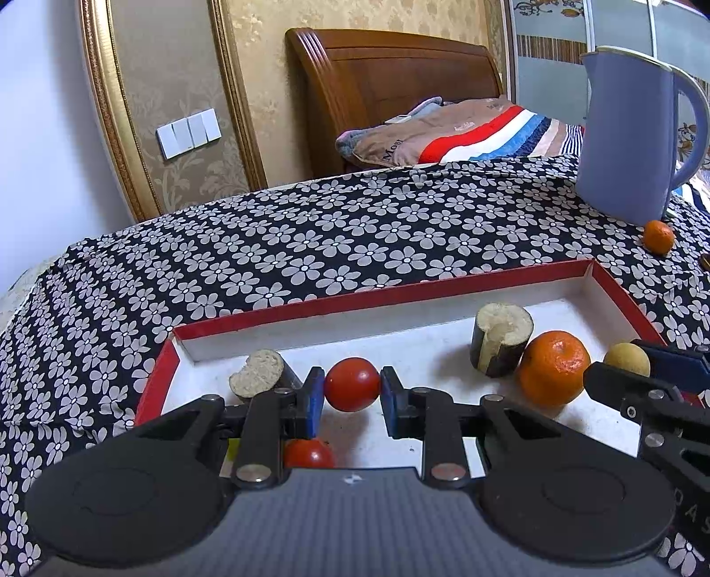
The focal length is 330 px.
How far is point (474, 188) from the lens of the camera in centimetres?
40.1

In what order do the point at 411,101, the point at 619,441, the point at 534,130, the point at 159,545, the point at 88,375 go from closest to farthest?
the point at 159,545 → the point at 619,441 → the point at 88,375 → the point at 411,101 → the point at 534,130

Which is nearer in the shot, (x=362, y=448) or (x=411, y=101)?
(x=362, y=448)

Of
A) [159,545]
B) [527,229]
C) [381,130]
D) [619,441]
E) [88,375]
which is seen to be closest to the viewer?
[159,545]

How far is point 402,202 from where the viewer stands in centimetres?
38.8

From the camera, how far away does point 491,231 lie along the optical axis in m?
0.323

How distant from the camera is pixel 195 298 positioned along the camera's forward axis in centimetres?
29.4

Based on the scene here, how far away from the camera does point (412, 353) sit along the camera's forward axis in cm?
20.8

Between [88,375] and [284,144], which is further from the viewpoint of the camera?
[284,144]

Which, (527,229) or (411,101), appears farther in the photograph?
(411,101)

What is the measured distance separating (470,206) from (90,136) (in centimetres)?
89.8

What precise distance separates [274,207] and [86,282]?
0.297 metres

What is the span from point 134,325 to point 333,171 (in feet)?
3.028

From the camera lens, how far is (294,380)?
18.0cm

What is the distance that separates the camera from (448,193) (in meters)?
0.395

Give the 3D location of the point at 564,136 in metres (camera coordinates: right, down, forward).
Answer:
(1.169, -0.867, 1.392)

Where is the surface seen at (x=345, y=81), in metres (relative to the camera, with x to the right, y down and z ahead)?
(-0.022, -0.735, 0.977)

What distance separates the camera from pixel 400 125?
3.360 feet

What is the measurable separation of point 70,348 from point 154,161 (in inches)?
24.26

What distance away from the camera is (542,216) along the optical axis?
1.107ft

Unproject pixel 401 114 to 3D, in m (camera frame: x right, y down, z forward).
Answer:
(0.203, -0.736, 1.200)

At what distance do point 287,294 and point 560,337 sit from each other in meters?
0.211

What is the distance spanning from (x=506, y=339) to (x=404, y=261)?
5.78 inches
